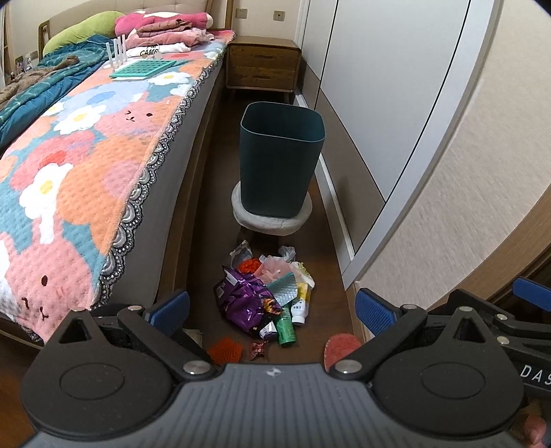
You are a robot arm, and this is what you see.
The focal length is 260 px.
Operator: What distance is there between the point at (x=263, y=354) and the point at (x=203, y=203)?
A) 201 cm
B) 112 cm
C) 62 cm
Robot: C)
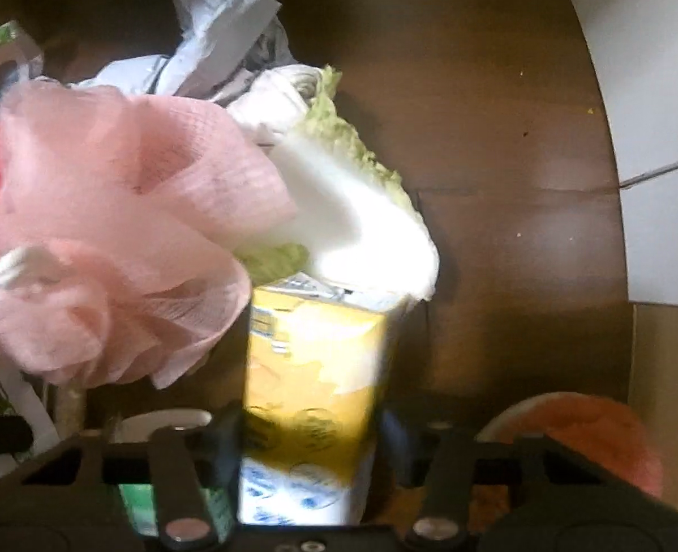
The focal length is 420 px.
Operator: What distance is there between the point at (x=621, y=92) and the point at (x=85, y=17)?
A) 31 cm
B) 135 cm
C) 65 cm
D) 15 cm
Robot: A)
